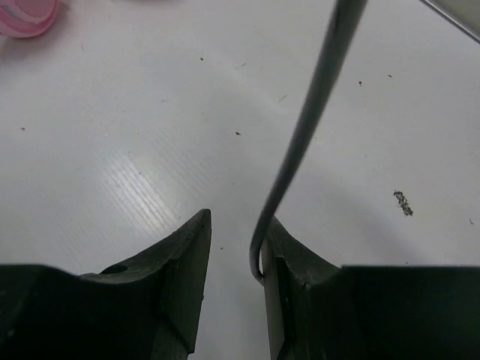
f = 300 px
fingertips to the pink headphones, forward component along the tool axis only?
The pink headphones: 22.4 centimeters.
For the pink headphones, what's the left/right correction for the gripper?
It comes to 21.6 centimeters left.
